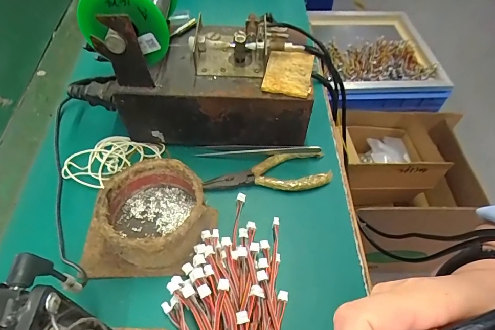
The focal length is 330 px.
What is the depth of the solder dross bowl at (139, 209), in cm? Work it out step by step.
Edges: (93, 212), (204, 212)
Actual span across the view ≈ 9.2 cm
Apparent span = 204 − 93 = 111 px
Distance from the camera = focal length × actual span ÷ apparent span = 330 × 9.2 ÷ 111 = 27.4 cm
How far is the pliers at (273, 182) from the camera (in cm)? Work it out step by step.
Edges: (203, 182), (332, 177)
Actual span across the view ≈ 12.5 cm
Apparent span = √((332 − 203)² + (182 − 177)²) = 129 px
Distance from the camera = focal length × actual span ÷ apparent span = 330 × 12.5 ÷ 129 = 32.0 cm
